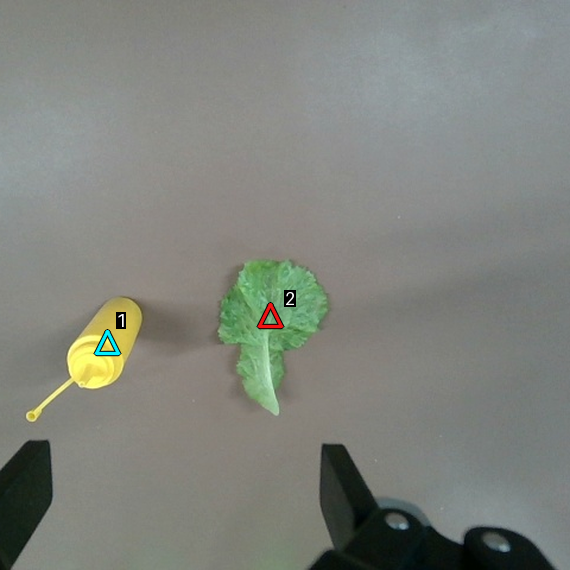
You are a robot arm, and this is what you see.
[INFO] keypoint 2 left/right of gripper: right
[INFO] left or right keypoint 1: left
